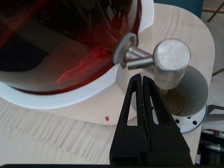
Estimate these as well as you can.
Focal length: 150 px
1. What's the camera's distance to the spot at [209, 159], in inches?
About 28.5 in
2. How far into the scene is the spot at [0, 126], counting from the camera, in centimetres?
About 45.1 cm
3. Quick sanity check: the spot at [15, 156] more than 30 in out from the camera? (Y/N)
N
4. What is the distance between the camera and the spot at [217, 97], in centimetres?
About 97.1 cm
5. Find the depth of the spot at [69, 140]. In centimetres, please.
About 38.4 cm
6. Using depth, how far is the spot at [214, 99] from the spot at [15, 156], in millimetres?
About 1108 mm
